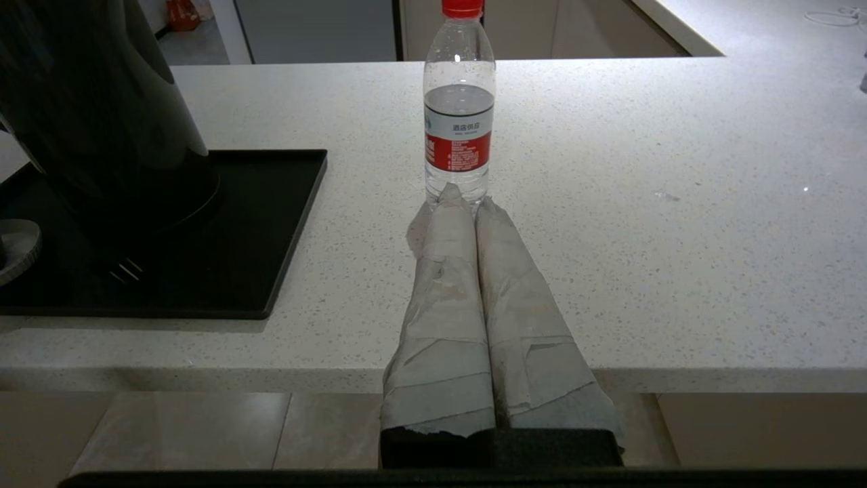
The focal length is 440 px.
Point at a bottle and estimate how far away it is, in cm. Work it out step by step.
Location: (458, 65)
Opposite edges: (425, 104), (493, 104)
Size in the image = 493 − 425 = 68 px
True size ≈ 5.8 cm
Distance = focal length × true size ÷ size in the image = 440 × 5.8 ÷ 68 = 37.5 cm
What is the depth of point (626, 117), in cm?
58.2
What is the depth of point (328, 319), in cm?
35.4
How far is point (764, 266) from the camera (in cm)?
38.9
